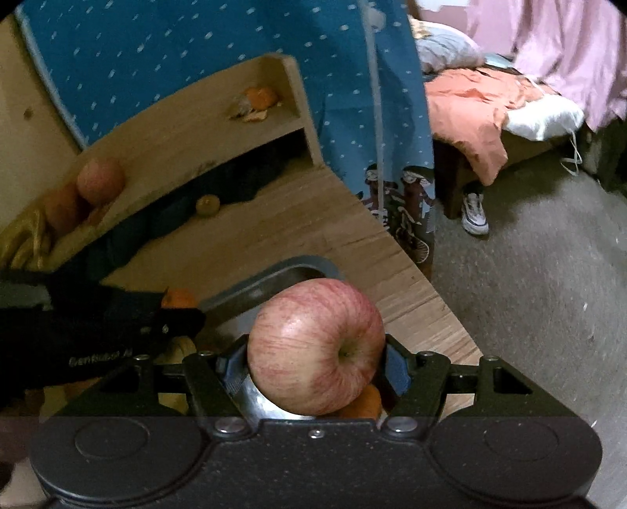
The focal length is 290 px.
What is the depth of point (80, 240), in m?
0.274
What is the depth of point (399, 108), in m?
0.369
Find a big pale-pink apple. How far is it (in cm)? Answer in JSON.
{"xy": [316, 340], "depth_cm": 10.5}
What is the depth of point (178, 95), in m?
0.300
